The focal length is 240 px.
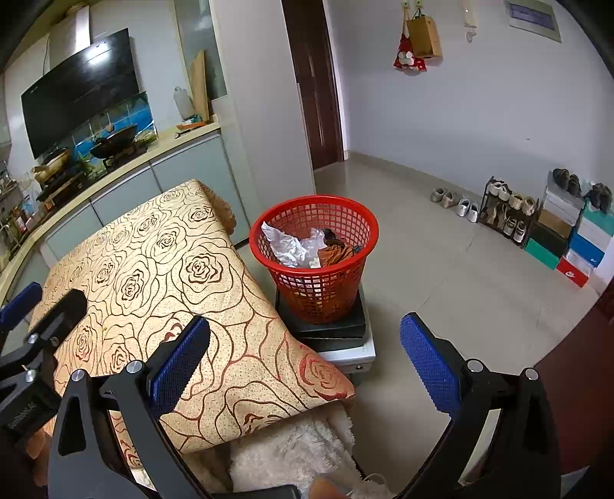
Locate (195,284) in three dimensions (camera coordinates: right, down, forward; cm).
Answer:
(-15.3, 4.5, 30.3)

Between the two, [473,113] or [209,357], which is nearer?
[209,357]

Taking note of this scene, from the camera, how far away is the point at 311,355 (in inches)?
8.99

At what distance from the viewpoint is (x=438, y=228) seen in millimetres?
1316

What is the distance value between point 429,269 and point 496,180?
93.2cm

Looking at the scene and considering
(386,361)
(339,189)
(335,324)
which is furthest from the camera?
(339,189)

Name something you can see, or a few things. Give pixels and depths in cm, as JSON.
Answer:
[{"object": "red basket", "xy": [347, 209], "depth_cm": 42.5}]

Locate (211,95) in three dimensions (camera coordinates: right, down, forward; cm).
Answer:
(-46.0, -76.6, 90.5)

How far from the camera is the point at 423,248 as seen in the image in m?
1.214

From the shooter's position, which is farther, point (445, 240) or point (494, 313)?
point (445, 240)

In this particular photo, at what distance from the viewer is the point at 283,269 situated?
0.305 metres

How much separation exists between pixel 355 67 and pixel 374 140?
29.04 inches

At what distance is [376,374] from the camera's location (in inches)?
29.90

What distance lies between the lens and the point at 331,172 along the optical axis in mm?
2144

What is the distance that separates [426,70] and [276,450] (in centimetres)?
202.0

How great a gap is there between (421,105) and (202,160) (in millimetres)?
1586

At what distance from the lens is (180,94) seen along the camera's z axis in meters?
1.113

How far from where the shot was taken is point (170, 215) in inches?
19.20
